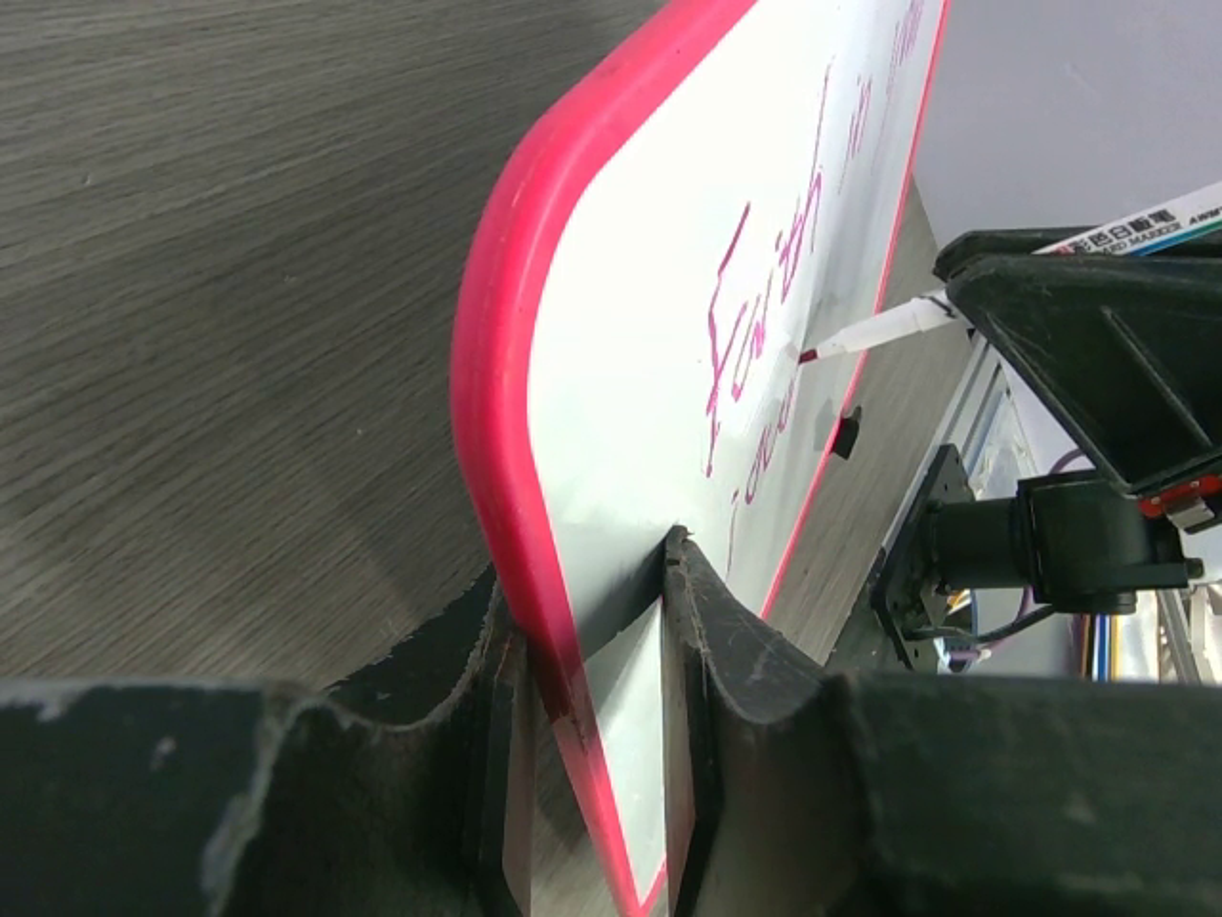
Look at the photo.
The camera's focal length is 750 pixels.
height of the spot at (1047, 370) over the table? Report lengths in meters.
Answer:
0.166 m
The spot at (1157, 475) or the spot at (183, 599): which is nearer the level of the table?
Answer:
the spot at (183, 599)
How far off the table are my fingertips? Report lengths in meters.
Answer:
0.108 m
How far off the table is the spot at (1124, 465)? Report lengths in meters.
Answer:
0.176 m
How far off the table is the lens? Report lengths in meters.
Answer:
0.213 m
